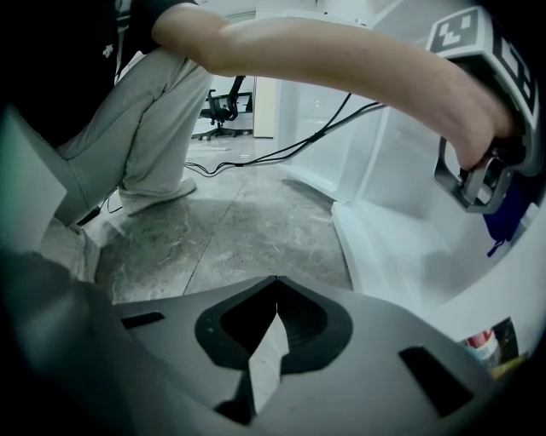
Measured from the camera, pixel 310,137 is 340 mm away.
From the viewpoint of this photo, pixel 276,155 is 451 mm away.
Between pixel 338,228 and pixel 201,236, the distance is 297 mm.
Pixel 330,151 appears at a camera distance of 301 mm.
